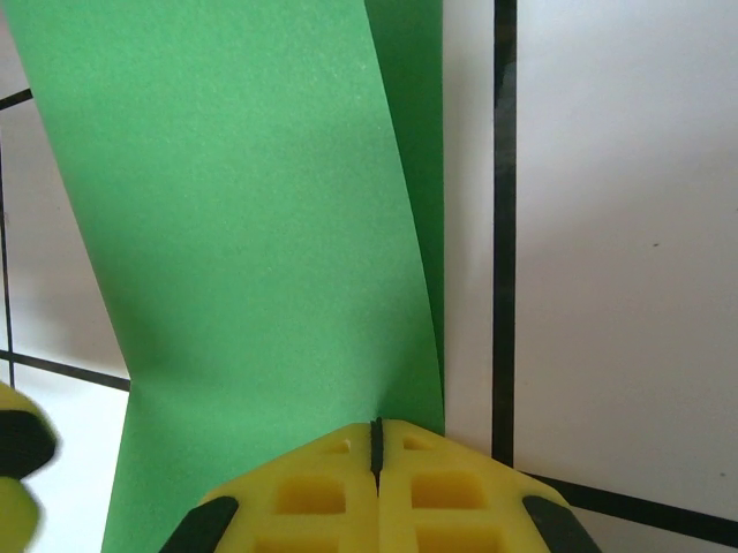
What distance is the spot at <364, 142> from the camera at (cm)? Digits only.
9

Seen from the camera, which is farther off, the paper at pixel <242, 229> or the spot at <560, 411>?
paper at pixel <242, 229>

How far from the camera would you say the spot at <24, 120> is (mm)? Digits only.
166

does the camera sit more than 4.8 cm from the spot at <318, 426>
Yes.

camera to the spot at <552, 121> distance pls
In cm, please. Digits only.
7

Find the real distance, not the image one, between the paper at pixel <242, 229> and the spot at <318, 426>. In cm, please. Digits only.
5

